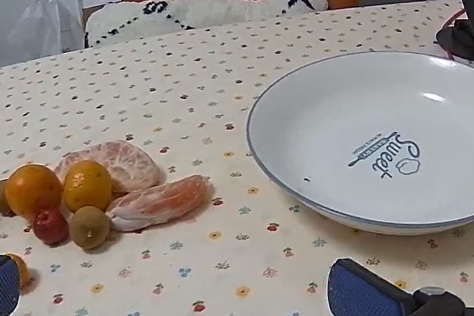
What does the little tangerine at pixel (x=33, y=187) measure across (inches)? 1.6in.
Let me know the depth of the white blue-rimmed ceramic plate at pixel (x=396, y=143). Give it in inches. 13.2in.
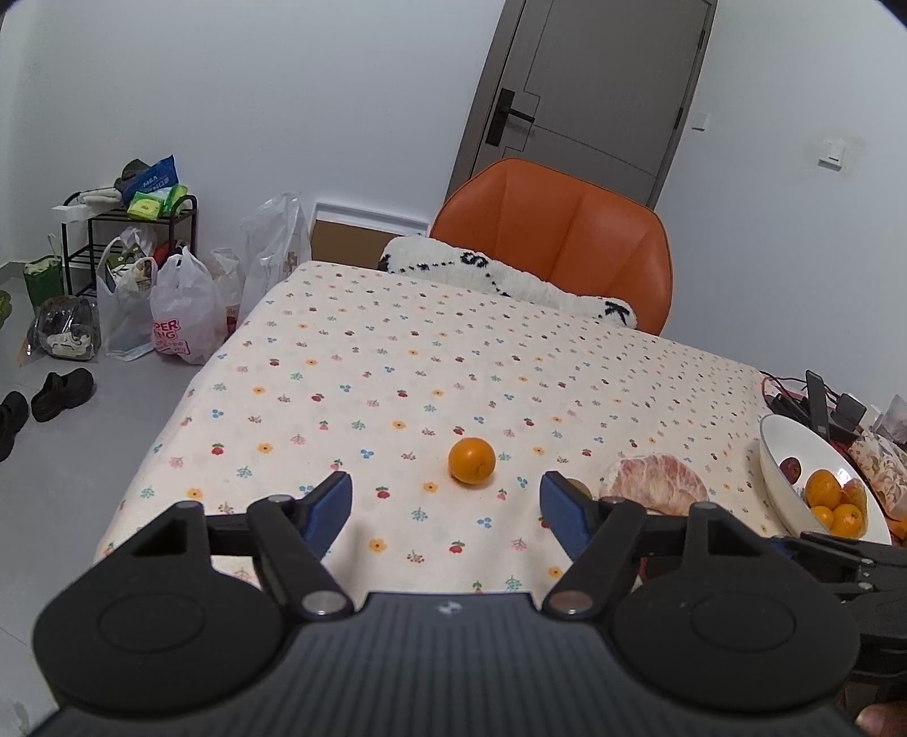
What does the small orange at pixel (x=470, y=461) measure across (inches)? 1.0in.
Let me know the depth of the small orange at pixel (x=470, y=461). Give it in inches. 8.7in.
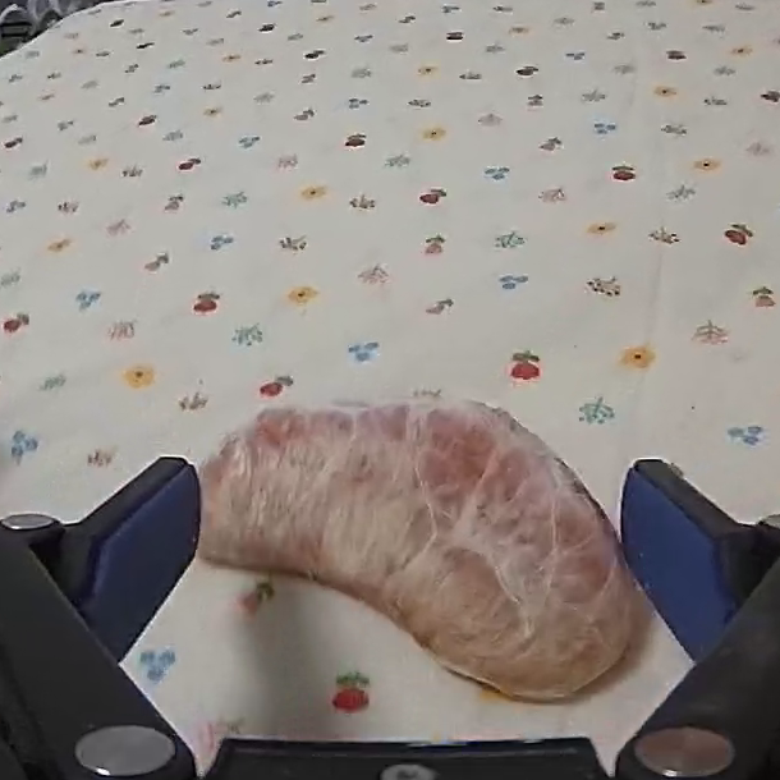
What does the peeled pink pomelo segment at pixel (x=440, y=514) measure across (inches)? 1.7in.
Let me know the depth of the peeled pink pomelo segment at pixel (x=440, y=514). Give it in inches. 6.5in.
